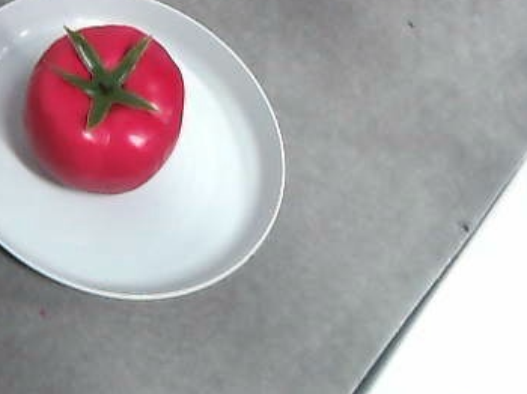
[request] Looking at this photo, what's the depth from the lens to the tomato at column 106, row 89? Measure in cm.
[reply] 32.8 cm.
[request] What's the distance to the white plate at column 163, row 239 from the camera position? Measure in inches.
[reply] 14.6 in.
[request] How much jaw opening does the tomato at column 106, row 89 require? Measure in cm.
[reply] 7.6 cm.
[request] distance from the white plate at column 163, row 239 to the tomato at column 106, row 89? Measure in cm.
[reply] 8.6 cm.
